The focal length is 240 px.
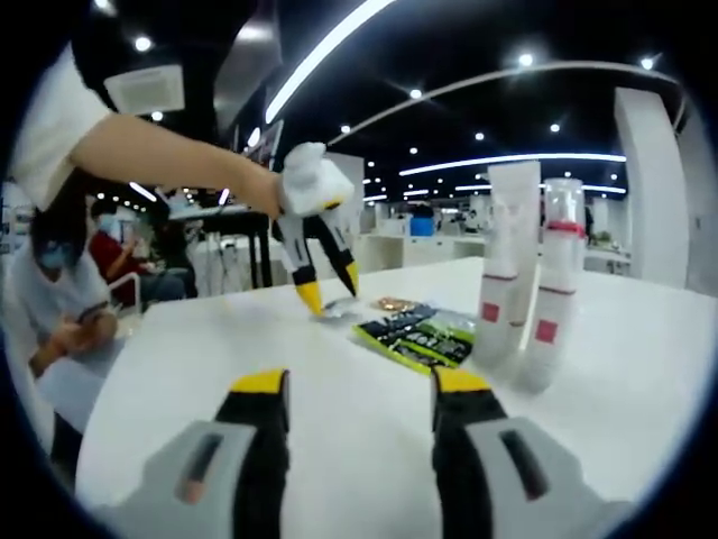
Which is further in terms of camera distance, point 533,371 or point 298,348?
point 298,348

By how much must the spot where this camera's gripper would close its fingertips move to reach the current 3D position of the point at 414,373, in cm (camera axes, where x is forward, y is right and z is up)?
(6.1, 3.6, -3.7)

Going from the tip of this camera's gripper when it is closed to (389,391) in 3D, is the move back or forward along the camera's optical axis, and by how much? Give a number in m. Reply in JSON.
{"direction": "forward", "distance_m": 0.038}

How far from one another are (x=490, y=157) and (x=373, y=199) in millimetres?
2963

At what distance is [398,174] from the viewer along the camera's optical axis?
5.319 m

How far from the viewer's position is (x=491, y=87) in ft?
6.450

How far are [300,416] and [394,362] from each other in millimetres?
105

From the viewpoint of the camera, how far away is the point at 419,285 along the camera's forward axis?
1.621 ft

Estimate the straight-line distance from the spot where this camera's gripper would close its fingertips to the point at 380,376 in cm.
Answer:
7.1

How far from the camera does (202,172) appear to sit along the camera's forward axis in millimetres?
234

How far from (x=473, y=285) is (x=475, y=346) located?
326mm

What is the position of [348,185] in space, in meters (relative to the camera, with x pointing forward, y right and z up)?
(0.245, -0.013, 0.089)

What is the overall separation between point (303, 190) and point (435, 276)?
441mm

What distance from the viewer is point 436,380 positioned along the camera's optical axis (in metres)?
0.093

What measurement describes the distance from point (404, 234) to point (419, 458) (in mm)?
3397

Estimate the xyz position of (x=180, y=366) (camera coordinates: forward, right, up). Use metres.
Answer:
(0.169, -0.182, -0.099)

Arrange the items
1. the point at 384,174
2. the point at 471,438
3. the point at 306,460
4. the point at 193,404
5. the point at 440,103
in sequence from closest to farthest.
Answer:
the point at 471,438
the point at 306,460
the point at 193,404
the point at 440,103
the point at 384,174

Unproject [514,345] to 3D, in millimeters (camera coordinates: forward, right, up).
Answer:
(187, 151, -76)

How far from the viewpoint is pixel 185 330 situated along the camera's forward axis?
248mm

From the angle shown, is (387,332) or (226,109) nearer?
(387,332)

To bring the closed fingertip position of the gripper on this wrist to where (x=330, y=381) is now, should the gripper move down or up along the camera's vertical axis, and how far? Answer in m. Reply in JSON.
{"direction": "down", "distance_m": 0.040}

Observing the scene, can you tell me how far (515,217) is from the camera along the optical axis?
0.169 m

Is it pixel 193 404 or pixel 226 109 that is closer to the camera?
pixel 193 404

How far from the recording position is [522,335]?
187mm

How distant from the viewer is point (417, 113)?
3094mm

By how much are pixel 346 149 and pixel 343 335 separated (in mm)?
5204

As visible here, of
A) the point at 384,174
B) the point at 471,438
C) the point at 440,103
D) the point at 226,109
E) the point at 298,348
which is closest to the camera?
the point at 471,438
